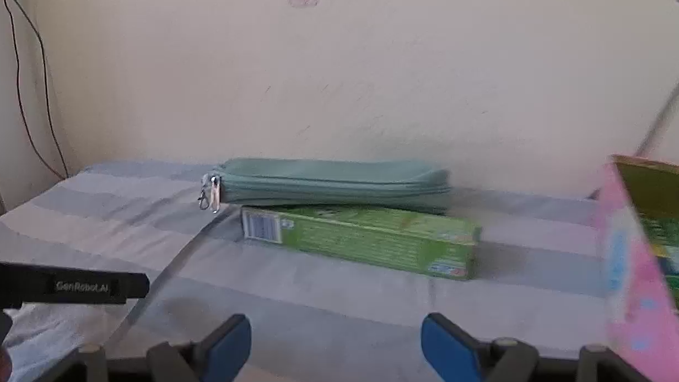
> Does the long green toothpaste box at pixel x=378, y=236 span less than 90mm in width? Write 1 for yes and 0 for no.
1
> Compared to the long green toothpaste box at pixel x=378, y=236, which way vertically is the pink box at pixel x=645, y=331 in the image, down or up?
down
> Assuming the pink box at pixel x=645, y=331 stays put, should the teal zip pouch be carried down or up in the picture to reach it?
down
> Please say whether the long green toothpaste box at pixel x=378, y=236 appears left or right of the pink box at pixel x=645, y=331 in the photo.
left
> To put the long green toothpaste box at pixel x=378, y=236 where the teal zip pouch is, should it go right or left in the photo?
left
